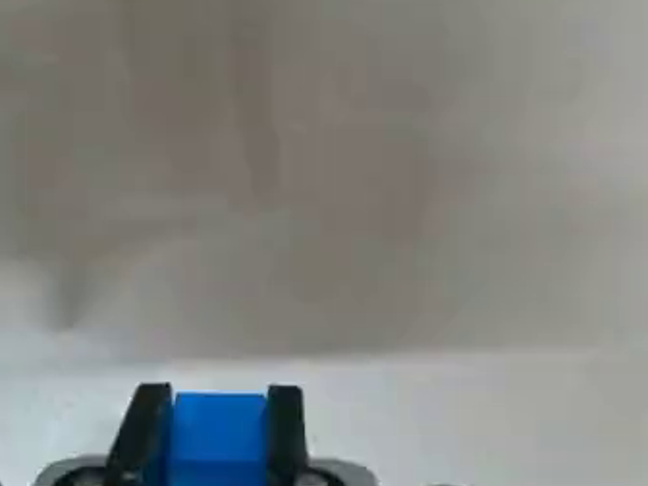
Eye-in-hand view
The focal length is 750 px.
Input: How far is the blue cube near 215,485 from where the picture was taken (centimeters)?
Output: 13.5 cm.
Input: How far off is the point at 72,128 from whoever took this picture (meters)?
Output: I'd estimate 0.177 m.
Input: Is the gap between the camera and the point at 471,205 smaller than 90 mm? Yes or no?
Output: no
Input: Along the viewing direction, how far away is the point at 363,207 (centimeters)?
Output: Estimated at 19.4 cm.
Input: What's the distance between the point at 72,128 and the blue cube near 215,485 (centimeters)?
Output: Roughly 9.3 cm in a straight line.
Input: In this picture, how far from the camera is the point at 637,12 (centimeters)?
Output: About 17.8 cm from the camera.
